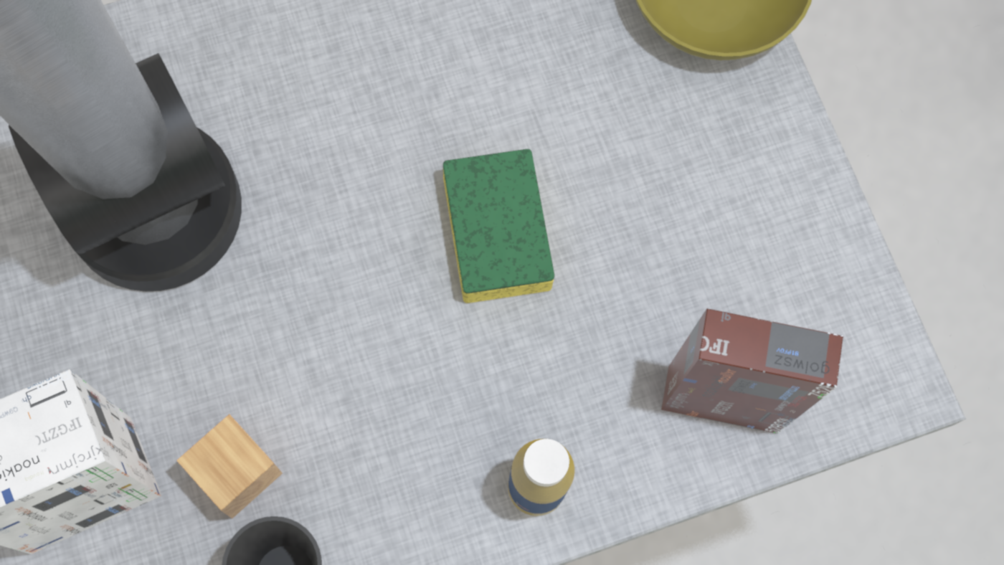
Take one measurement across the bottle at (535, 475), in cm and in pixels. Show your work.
Real size ≈ 4.2 cm
Edge pixels: (511, 467), (569, 487)
Size in pixels = √((569 − 511)² + (487 − 467)²) = 61 px
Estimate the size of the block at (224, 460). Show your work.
Real size ≈ 6.0 cm
Edge pixels: (203, 437), (256, 496)
Size in pixels = √((256 − 203)² + (496 − 437)²) = 79 px
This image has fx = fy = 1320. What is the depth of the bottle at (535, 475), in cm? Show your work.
Distance from the camera = focal length × real size / size in pixels = 1320 × 4.2 / 61 = 90.9 cm
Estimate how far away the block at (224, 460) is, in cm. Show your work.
Distance from the camera = focal length × real size / size in pixels = 1320 × 6.0 / 79 = 100.3 cm
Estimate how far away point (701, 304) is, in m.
1.05
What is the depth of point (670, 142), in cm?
108.6
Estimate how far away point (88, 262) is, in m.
1.01
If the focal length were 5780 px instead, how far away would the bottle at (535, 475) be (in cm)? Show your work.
Distance from the camera = focal length × real size / size in pixels = 5780 × 4.2 / 61 = 398.0 cm
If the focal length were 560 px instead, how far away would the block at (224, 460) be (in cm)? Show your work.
Distance from the camera = focal length × real size / size in pixels = 560 × 6.0 / 79 = 42.5 cm
